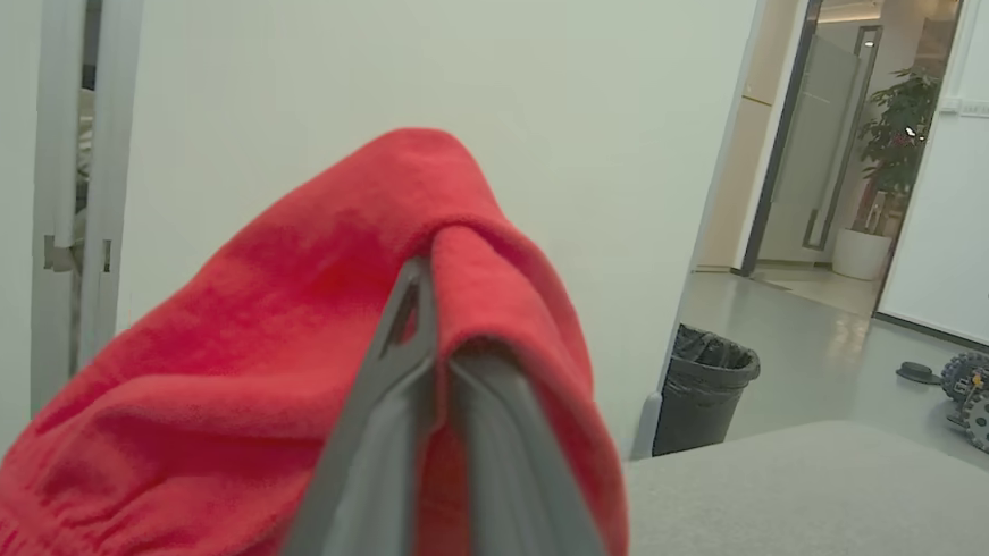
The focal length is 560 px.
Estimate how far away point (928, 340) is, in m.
2.847
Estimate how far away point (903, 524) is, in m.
0.517
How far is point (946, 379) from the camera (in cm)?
197.8
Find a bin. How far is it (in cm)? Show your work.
Pixel: (701, 388)
Edge pixels: (662, 388), (736, 408)
Apparent span = √((736 − 662)² + (408 − 388)²) = 77 px
Real span ≈ 15.5 cm
Distance = focal length × real span / apparent span = 560 × 15.5 / 77 = 112.7 cm
